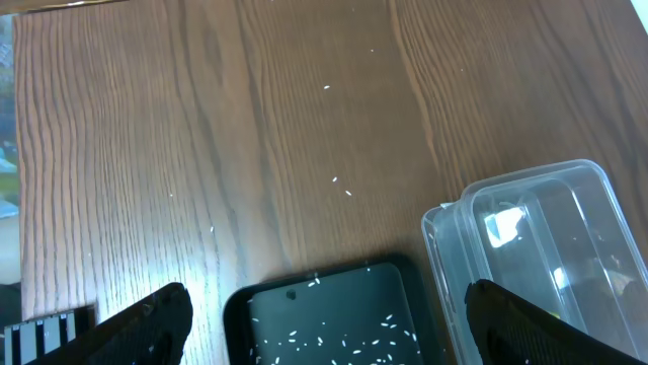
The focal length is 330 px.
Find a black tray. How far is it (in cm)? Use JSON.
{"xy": [303, 294], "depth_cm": 33.2}
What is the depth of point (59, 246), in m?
0.325
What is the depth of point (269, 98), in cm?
37.7
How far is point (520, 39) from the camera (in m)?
0.421
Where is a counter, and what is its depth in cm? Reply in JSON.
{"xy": [253, 121], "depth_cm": 37.0}
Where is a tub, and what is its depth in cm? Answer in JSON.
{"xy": [567, 203], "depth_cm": 30.9}
